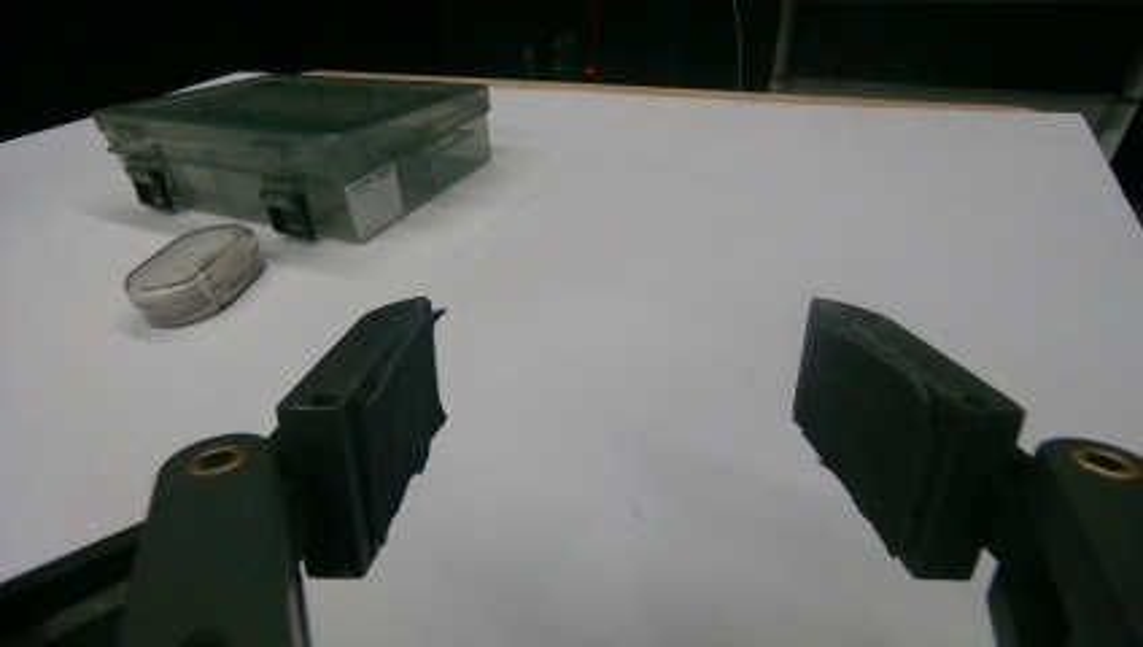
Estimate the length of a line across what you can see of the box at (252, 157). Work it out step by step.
Physical size ≈ 21.5 cm
Edge pixels: (119, 157), (489, 157)
Apparent size = 489 − 119 = 370 px
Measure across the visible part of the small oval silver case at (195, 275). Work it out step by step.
Physical size ≈ 5.8 cm
Edge pixels: (141, 312), (256, 235)
Apparent size = √((256 − 141)² + (312 − 235)²) = 138 px
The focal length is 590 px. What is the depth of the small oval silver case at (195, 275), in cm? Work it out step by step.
Depth = focal length × physical size ÷ apparent size = 590 × 5.8 ÷ 138 = 24.8 cm
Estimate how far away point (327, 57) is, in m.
1.158
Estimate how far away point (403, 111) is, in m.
0.306
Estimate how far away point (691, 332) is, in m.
0.221
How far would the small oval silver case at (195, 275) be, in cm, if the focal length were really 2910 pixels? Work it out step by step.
Depth = focal length × physical size ÷ apparent size = 2910 × 5.8 ÷ 138 = 122.3 cm
